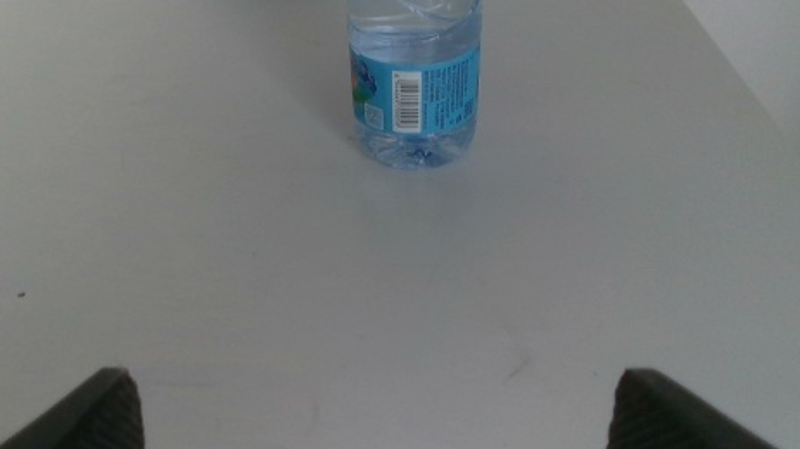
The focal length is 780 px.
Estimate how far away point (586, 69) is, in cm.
49.7
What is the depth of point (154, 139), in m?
0.454
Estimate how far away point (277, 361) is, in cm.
30.7
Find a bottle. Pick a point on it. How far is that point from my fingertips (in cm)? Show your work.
Where the fingertips would meet: pixel (371, 426), depth ~ 11.9 cm
Bottle: pixel (417, 57), depth ~ 37.2 cm
Forward = object depth - fingertip depth = 37.2 - 11.9 = 25.3 cm
Right of the fingertips ~ 3.7 cm
Down from the fingertips ~ -10.7 cm
Distance = sqrt(forward**2 + right**2 + down**2) = sqrt(25.3**2 + 3.7**2 + (-10.7)**2) = 27.7 cm
